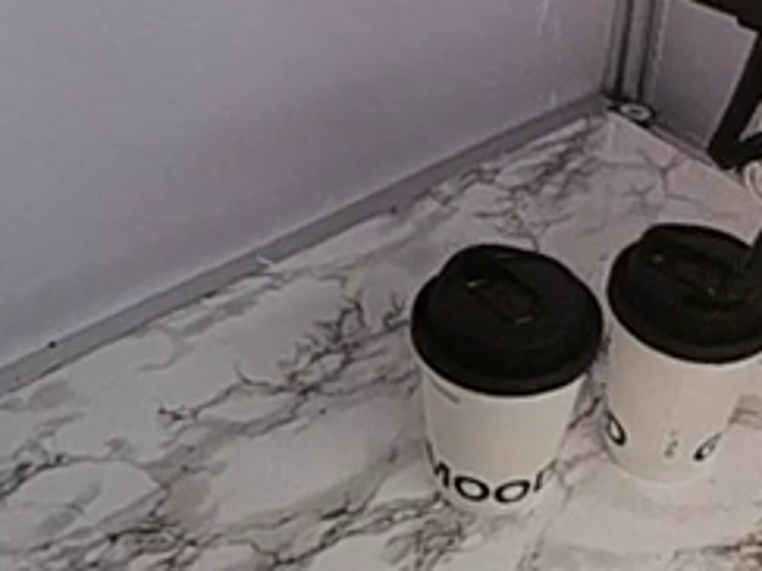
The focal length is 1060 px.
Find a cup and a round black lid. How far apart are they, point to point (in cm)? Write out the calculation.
Cup: at (506, 327), depth ≈ 46.1 cm
Round black lid: at (669, 280), depth ≈ 48.2 cm
Gap across the image ≈ 8.8 cm
Depth gap = 48.2 - 46.1 = 2.1 cm
Straight-line distance = √(gap across the image² + depth gap²) = √(8.8² + 2.1²) = 9.0 cm
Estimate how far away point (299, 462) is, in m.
0.569
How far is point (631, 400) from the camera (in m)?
0.507
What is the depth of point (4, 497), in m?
0.559
